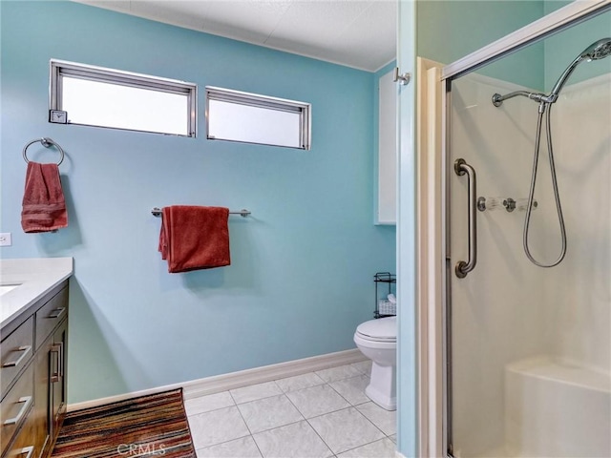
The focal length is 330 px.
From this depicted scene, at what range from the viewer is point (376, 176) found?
2.71 m

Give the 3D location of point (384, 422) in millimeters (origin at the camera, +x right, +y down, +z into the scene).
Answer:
(446, 1095, 1879)

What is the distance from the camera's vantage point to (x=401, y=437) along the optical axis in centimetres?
154

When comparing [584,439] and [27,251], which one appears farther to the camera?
[27,251]

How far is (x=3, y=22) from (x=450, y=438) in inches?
120

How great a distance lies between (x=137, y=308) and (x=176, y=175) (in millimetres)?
870

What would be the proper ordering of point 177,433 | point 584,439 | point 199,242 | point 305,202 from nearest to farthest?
point 584,439 → point 177,433 → point 199,242 → point 305,202

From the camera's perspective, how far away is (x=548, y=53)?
1.90 meters

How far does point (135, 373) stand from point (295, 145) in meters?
1.89

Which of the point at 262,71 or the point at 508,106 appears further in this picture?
the point at 262,71

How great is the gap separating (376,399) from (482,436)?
0.65 meters

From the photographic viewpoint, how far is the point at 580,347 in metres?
1.75

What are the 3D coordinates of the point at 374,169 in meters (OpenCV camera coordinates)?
(0.57, -0.49, 2.73)

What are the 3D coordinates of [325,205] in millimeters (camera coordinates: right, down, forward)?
(152, -181, 2572)

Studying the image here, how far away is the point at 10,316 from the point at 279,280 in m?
1.59

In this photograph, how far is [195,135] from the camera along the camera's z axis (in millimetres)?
2184

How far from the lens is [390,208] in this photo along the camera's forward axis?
8.32ft

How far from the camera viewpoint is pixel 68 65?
1.92 m

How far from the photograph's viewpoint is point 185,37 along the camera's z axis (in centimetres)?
213

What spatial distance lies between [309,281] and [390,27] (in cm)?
183

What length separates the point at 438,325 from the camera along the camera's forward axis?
4.72 feet

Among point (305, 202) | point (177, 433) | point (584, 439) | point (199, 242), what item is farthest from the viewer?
point (305, 202)

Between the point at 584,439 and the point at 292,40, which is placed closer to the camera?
the point at 584,439
